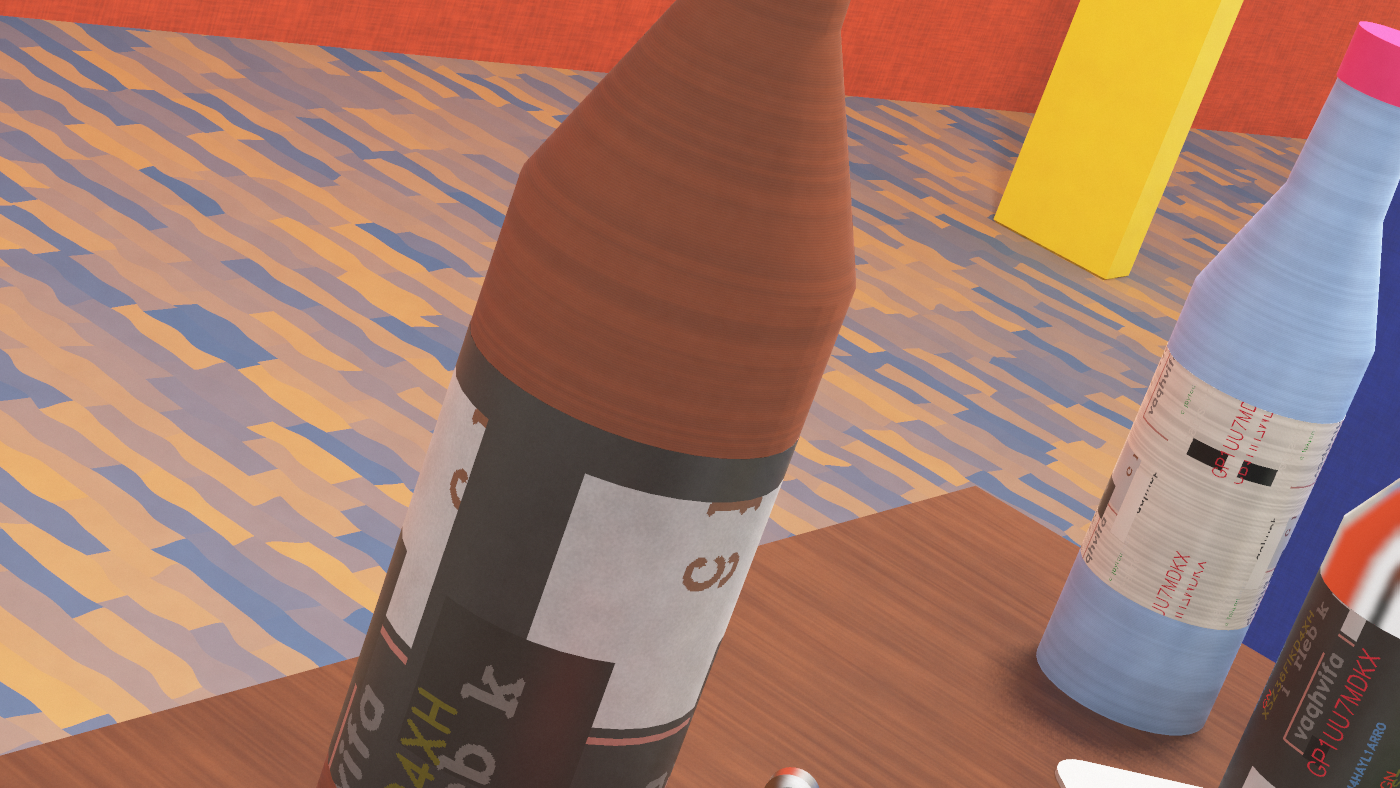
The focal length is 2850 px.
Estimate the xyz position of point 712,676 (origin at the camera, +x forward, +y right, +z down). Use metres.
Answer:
(0.849, 0.004, 0.084)

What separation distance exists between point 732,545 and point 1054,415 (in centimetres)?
282.0

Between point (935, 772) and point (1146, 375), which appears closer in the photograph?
point (935, 772)

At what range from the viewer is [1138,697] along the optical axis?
2.995ft

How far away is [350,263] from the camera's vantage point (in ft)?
10.093

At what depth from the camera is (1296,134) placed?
5.347 m

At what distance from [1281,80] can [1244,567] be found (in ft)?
14.655

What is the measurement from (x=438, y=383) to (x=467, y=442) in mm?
2255

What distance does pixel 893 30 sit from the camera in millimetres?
4488

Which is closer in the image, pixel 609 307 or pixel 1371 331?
pixel 609 307

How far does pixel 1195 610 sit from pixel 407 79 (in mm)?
2963

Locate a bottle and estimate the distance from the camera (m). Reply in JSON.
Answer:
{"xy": [1236, 423], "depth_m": 0.880}

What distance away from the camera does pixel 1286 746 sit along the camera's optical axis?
2.672 ft

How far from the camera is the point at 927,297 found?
3661 millimetres

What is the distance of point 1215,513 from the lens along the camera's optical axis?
0.890 meters

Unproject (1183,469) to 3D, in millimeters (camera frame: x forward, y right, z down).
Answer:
(890, 151, 24)

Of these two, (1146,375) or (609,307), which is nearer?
(609,307)

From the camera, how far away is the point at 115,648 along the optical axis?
2159 millimetres
